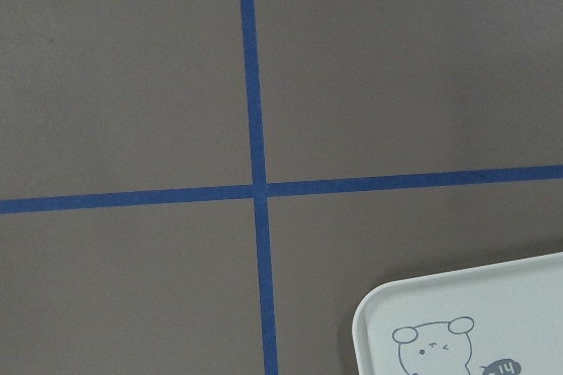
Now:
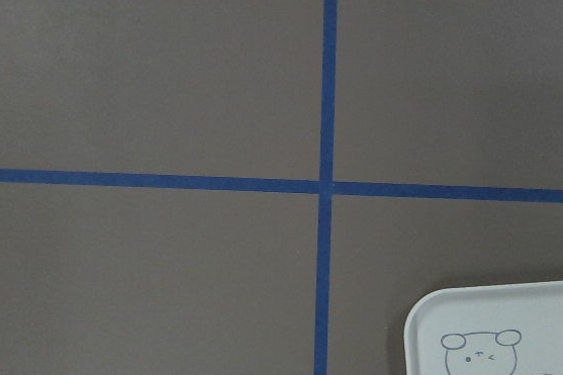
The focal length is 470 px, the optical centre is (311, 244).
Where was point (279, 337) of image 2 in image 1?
[227, 348]
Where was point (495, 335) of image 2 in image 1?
[447, 324]
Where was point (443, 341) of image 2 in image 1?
[394, 335]
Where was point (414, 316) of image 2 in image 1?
[362, 314]
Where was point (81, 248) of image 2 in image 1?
[15, 277]
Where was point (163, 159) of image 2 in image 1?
[90, 177]
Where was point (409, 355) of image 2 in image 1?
[360, 353]
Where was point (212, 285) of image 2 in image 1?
[153, 302]
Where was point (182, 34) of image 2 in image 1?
[97, 49]
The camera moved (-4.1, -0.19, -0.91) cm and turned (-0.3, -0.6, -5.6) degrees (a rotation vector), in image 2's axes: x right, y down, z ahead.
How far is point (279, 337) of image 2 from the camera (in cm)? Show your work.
Same point in image 1: (227, 348)
Lens distortion: small
Corrected for the turn = (227, 348) rotated by (0.3, 0.6, 5.6) degrees = (223, 337)
Shift in x = 223 - 279 = -56 px
Pixels from centre = 223 - 311 = -88 px
Depth = (focal length * move right - pixels from centre * move ahead) / shift = (470 * (-4.1) - (-88) * (-0.91)) / (-56) = (-1927 - 80.08) / (-56) = -2007.08 / (-56) = 35.8 cm
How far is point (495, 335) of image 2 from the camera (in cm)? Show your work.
Same point in image 1: (447, 324)
Lens distortion: small
Corrected for the turn = (447, 324) rotated by (0.3, 0.6, 5.6) degrees = (444, 335)
Shift in x = 444 - 495 = -51 px
Pixels from centre = 444 - 311 = 133 px
Depth = (focal length * move right - pixels from centre * move ahead) / shift = (470 * (-4.1) - 133 * (-0.91)) / (-51) = (-1927 - (-121.03)) / (-51) = -1805.97 / (-51) = 35.4 cm
